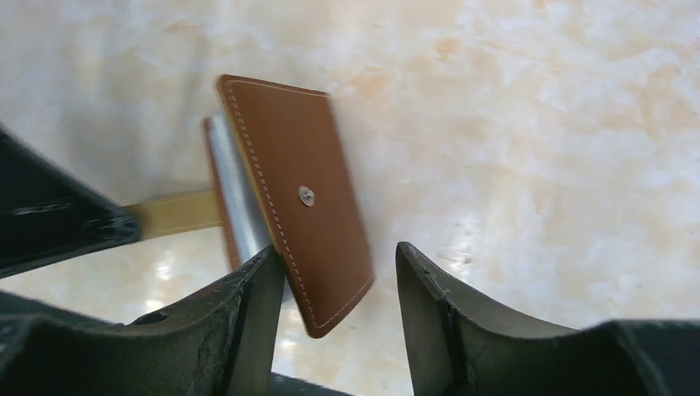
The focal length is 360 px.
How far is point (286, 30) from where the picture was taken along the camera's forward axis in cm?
20.7

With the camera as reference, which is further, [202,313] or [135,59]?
[135,59]

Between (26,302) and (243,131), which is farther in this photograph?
(26,302)

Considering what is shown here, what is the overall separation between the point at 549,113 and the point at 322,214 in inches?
5.71

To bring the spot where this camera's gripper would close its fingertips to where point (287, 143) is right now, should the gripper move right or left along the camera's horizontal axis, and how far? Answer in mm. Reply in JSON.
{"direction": "left", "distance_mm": 23}

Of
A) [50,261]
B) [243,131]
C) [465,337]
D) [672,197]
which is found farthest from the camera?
[672,197]

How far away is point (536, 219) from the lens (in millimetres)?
204

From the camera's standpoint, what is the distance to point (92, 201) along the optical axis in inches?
6.50

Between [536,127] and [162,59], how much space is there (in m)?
0.221

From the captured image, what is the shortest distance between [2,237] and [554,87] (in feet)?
0.897

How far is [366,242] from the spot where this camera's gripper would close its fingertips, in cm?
5.7

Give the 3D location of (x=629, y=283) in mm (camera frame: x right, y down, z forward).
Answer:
(160, 48, 202)

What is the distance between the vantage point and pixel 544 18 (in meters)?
0.204

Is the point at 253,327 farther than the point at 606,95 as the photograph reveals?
No

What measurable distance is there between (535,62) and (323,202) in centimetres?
14.9

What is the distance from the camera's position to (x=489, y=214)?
0.670ft

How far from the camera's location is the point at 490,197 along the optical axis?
0.204 metres

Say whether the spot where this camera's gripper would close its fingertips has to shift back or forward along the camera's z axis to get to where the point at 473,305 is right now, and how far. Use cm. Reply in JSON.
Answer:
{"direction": "back", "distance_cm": 6.6}

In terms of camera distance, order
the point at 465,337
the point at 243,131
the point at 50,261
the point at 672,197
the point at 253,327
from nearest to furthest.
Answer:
the point at 465,337 < the point at 253,327 < the point at 243,131 < the point at 50,261 < the point at 672,197

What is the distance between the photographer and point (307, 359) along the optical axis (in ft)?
0.677

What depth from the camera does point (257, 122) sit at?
0.137 meters

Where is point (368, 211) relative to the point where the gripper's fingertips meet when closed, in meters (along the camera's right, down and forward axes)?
(0.014, -0.014, 0.057)

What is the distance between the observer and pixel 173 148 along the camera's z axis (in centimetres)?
20.8

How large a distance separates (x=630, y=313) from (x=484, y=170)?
0.117 m

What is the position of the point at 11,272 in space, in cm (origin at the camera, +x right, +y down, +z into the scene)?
(-13.3, 2.8, 13.8)

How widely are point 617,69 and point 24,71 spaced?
0.347 metres

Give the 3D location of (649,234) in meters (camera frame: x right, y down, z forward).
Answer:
(0.171, 0.020, 0.202)
